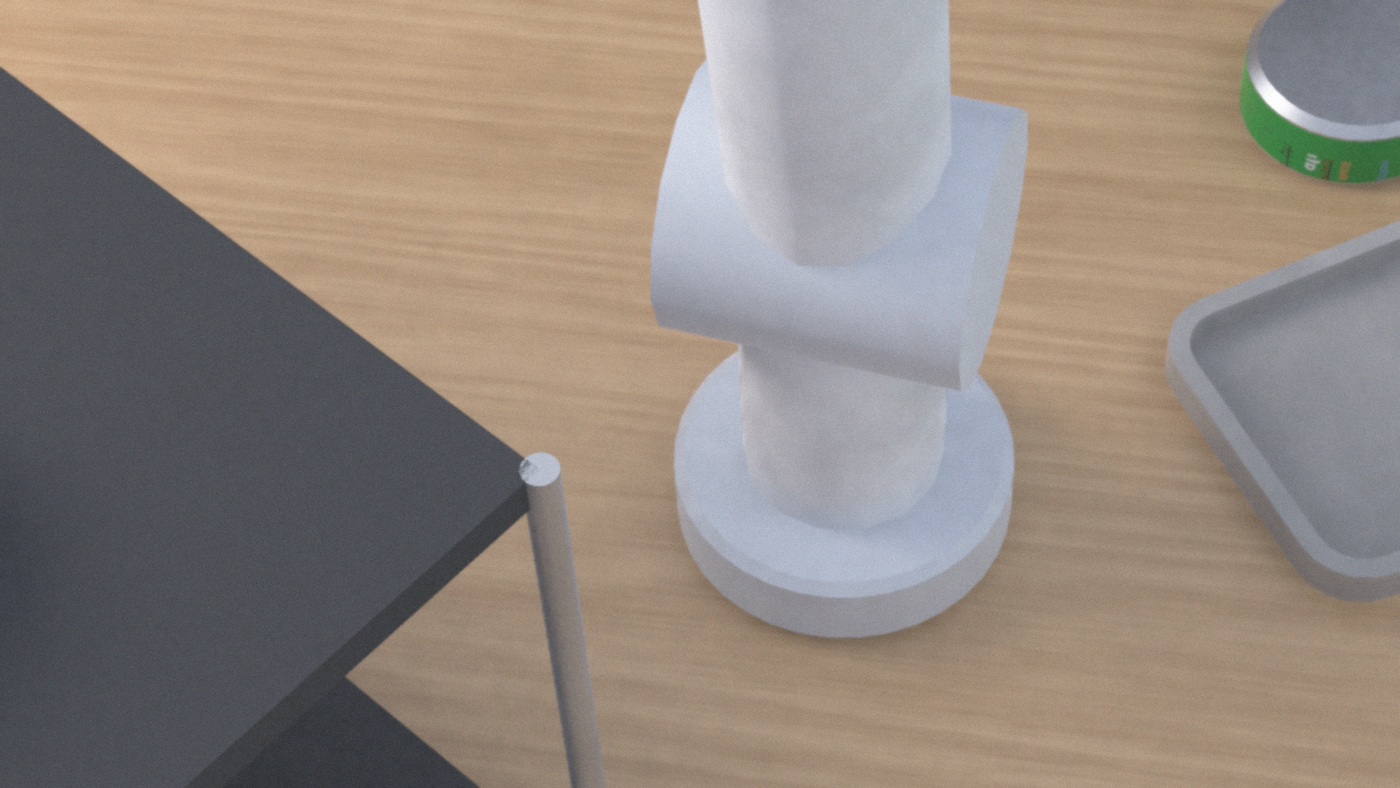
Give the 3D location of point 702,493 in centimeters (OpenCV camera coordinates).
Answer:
(0.1, 3.6, 104.1)

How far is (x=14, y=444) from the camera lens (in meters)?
0.786

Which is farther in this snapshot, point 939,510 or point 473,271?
point 473,271

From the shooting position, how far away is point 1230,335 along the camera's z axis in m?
1.113

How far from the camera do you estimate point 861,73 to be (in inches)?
31.93

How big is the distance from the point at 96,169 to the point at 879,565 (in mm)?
323

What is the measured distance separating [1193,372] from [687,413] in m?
0.192

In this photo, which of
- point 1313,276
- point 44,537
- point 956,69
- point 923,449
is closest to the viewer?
point 44,537

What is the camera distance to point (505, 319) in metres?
1.137

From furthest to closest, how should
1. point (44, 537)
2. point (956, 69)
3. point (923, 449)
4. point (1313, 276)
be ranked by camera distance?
point (956, 69) → point (1313, 276) → point (923, 449) → point (44, 537)

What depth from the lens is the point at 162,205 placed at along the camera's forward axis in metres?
0.835

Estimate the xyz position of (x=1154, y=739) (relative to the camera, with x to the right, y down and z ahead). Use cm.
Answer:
(16.0, 12.1, 101.3)

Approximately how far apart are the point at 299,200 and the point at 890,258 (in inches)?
14.20

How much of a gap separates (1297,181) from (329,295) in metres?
0.391

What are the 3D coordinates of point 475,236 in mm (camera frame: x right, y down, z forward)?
(-91, -64, 1163)

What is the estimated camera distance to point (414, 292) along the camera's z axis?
3.763ft

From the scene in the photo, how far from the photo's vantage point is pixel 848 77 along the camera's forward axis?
2.660 feet

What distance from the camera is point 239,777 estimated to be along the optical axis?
1.004 metres

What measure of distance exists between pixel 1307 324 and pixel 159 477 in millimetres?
511

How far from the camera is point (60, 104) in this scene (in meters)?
1.216

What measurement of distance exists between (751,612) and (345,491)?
0.300 meters
